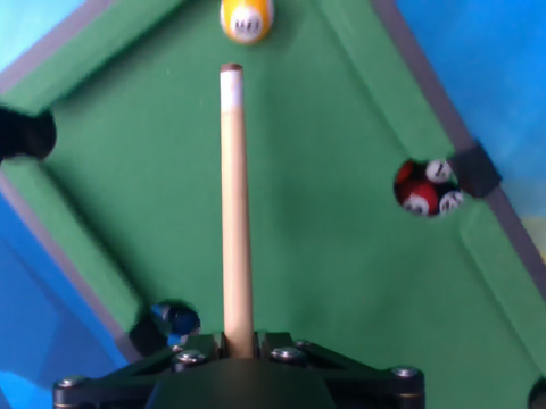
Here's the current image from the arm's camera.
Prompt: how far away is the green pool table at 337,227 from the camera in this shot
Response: 287 mm

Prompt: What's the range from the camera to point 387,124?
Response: 263 mm

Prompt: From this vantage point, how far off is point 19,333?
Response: 408 mm

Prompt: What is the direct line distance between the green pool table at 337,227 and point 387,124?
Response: 63 mm

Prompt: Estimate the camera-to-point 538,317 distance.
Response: 270 mm

